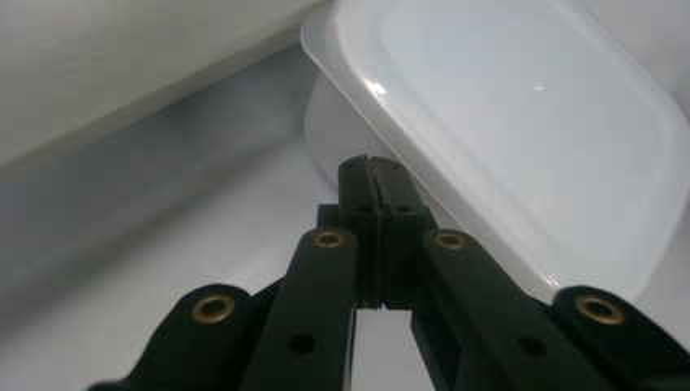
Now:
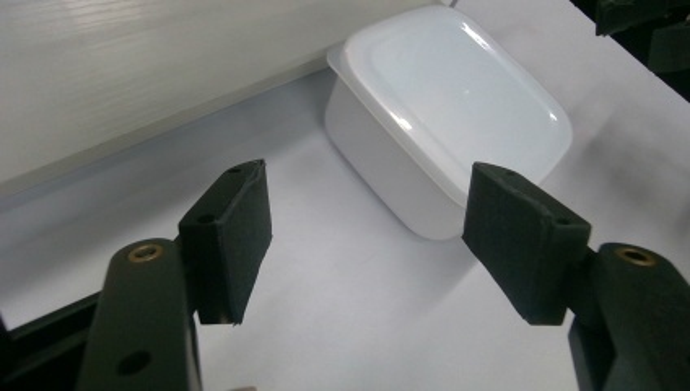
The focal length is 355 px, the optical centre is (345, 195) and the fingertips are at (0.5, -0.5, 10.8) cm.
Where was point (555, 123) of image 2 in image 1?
[674, 142]
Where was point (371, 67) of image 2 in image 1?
[380, 50]
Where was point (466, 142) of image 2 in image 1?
[540, 177]
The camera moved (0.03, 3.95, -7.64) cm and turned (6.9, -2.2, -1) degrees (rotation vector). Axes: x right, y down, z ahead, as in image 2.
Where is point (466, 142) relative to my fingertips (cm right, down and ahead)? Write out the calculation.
Same point in image 1: (540, 177)
Lens distortion: small
Without the rotation = (540, 177) rotated by (-6.9, 2.2, 1) degrees = (558, 224)
Shift in x = 558 - 466 = 92 px
Pixels from centre = 558 - 345 = 213 px
Depth = (focal length × move right - pixels from centre × move ahead) / shift = (355 × 0.03 - 213 × (-7.64)) / 92 = (10.65 - (-1627.32)) / 92 = 1637.97 / 92 = 17.8 cm
Right of the camera = (x - centre x) × depth / focal length = (466 - 345) × 17.8 / 355 = 6.1 cm
Down from the camera = (y - centre y) × depth / focal length = (142 - 195) × 17.8 / 355 = -2.7 cm
From the fingertips = (right, down, depth) - fingertips = (6.1, -2.7, 17.8) - (0.5, -0.5, 10.8) = (5.6, -2.2, 7.0) cm
Is that point where the fingertips would close? no
